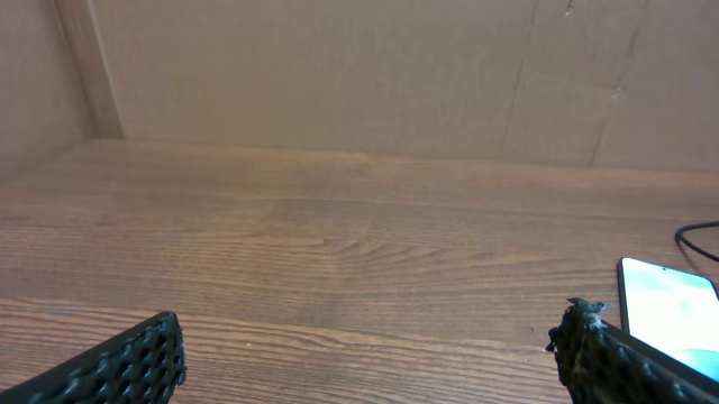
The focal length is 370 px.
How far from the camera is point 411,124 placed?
0.593 metres

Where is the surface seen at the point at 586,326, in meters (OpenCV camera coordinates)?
(0.053, 0.029, 0.085)

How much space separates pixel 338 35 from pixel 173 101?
303mm

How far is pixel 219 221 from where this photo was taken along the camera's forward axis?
0.436m

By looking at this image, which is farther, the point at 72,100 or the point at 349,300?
the point at 72,100

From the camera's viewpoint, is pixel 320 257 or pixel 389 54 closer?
pixel 320 257

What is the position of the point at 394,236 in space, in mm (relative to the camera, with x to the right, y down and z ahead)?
(39, 38, 417)

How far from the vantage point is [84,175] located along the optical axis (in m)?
0.532

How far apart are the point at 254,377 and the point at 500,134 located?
0.503m

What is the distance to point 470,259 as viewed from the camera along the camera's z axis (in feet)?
1.256

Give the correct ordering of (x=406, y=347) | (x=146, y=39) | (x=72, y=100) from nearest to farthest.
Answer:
(x=406, y=347)
(x=146, y=39)
(x=72, y=100)

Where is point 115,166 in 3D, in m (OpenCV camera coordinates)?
(-0.379, -0.055, 0.560)

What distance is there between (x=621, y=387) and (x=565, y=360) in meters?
0.019

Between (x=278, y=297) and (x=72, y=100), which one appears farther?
(x=72, y=100)

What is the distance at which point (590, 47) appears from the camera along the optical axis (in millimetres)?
516

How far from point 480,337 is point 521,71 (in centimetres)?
41.5

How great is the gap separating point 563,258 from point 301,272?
0.274 m

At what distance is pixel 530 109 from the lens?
0.565 m

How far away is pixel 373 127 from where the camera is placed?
1.975ft

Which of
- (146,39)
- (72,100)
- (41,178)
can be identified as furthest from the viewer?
(72,100)

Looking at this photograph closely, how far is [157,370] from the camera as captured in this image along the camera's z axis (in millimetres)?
69

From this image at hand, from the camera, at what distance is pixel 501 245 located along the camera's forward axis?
15.94 inches

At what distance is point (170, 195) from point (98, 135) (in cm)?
29.8
